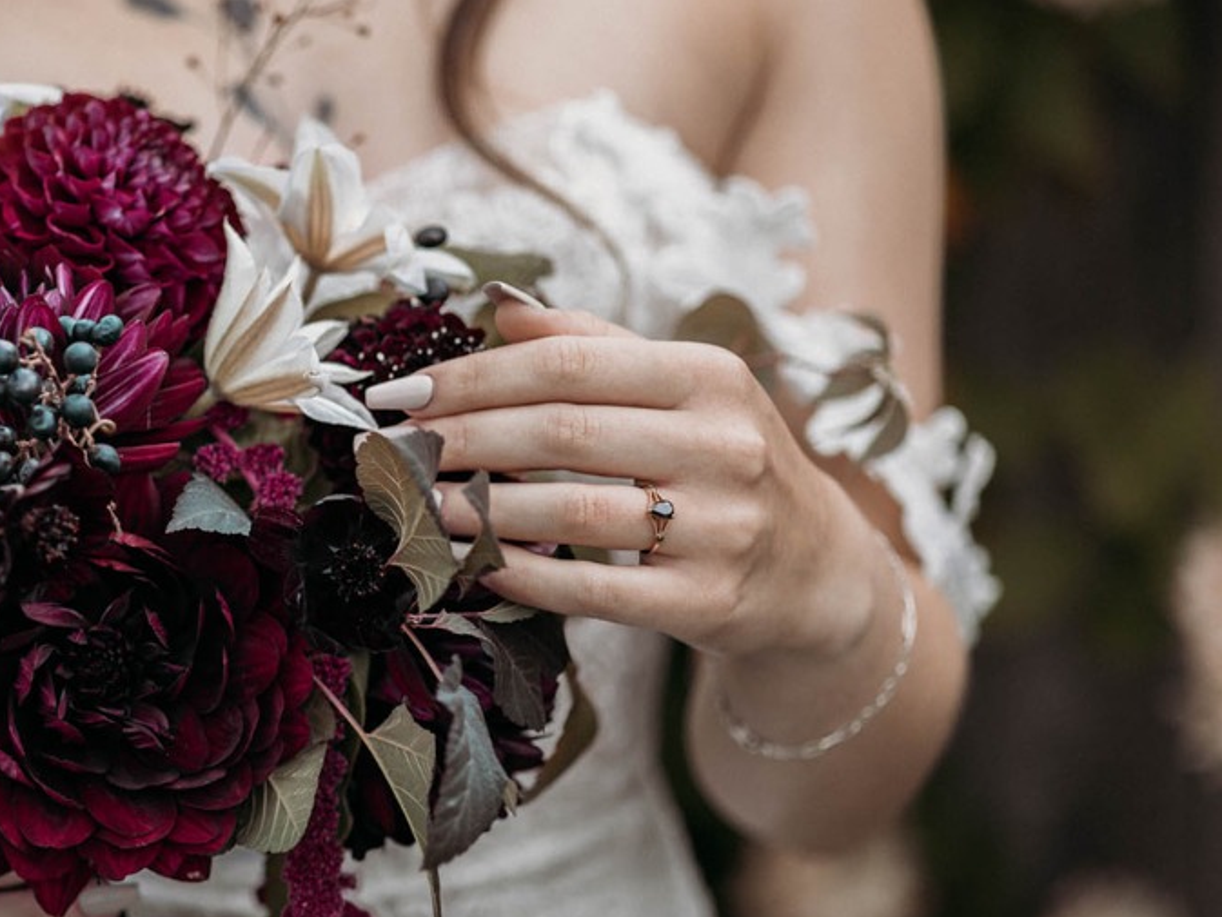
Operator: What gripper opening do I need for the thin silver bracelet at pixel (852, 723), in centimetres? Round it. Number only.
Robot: 6
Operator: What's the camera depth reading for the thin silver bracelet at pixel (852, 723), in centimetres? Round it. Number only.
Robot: 77
